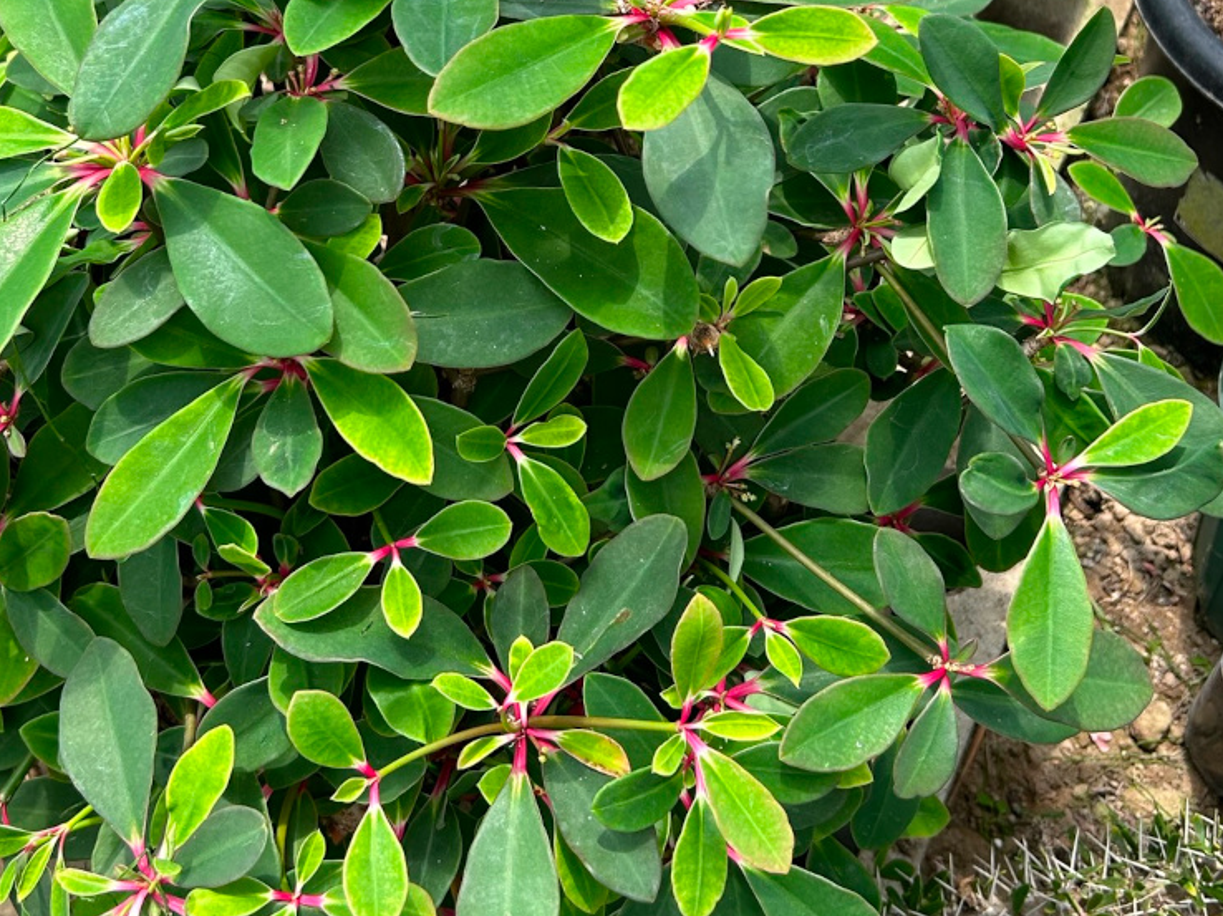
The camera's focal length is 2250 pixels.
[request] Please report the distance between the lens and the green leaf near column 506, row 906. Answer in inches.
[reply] Roughly 32.8 in from the viewpoint.
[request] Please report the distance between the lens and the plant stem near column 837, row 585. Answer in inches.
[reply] Roughly 36.8 in from the viewpoint.
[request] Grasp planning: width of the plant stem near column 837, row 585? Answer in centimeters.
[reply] My estimate is 0.4 cm.
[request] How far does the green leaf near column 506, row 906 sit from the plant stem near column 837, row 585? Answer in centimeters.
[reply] About 19.9 cm.
